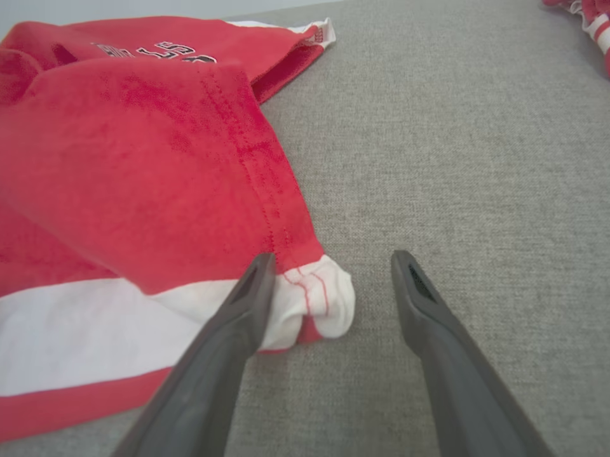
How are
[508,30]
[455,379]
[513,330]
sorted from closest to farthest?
[455,379] < [513,330] < [508,30]

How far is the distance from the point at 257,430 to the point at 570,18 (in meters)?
0.31

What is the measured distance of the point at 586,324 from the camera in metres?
0.08

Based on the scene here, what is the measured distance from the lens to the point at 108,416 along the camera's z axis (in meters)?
0.10

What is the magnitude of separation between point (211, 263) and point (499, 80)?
0.17 meters

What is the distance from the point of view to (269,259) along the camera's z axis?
106 mm

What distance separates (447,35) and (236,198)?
192 millimetres

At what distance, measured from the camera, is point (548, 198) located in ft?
0.36

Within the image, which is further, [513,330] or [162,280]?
[162,280]

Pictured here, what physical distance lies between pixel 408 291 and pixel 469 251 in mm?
37

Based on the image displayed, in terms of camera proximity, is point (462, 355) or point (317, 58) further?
point (317, 58)

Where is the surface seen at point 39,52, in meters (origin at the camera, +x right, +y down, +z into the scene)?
(-0.137, -0.091, 0.178)

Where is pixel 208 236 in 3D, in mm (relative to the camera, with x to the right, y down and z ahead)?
(-35, 3, 120)

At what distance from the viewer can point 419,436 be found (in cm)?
7.9

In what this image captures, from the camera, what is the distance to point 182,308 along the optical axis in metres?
0.11

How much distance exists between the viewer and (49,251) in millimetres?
134

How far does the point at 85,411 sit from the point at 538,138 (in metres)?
0.21

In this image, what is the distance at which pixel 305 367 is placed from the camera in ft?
0.32

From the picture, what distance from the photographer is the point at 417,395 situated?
8.4cm

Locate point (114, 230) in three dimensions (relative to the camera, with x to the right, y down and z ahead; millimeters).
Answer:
(-67, 1, 119)

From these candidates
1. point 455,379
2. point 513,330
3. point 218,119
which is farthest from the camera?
point 218,119

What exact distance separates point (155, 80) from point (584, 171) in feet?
0.59

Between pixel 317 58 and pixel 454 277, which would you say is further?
pixel 317 58
